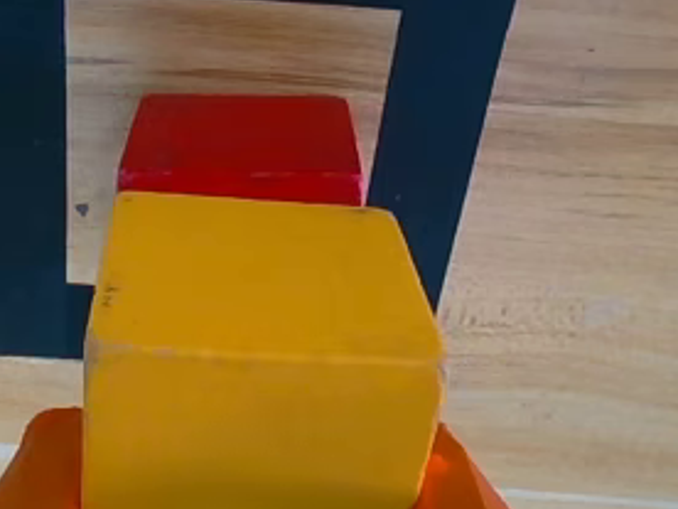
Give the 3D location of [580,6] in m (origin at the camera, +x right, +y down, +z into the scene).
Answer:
(0.043, -0.044, 0.190)

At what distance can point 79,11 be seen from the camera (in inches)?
7.17

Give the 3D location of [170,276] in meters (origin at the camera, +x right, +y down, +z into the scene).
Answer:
(-0.021, 0.003, 0.119)

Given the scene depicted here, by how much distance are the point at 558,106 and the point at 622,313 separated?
0.167 ft

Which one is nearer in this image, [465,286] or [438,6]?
[438,6]

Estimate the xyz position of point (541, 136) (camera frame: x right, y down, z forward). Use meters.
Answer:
(0.039, -0.022, 0.201)

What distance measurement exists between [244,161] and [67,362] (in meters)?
0.084

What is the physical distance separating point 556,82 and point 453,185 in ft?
0.088

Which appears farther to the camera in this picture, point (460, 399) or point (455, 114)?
point (460, 399)

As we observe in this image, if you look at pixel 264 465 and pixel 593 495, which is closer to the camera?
pixel 264 465

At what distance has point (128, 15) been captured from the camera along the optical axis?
0.602 feet

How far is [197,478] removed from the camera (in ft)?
0.375

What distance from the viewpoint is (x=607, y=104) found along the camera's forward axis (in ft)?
0.654

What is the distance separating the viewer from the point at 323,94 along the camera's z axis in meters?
0.193

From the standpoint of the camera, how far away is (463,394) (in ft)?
0.748

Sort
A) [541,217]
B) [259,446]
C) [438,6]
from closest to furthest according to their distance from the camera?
[259,446] < [438,6] < [541,217]

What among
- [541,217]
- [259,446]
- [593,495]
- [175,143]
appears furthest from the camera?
[593,495]

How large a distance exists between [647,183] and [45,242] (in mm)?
124

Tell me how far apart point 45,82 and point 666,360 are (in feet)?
0.486

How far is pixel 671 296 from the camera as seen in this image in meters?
0.220

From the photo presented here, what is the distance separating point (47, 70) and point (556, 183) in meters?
0.104

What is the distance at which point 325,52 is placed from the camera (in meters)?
0.190

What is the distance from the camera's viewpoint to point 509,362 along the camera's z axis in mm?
225
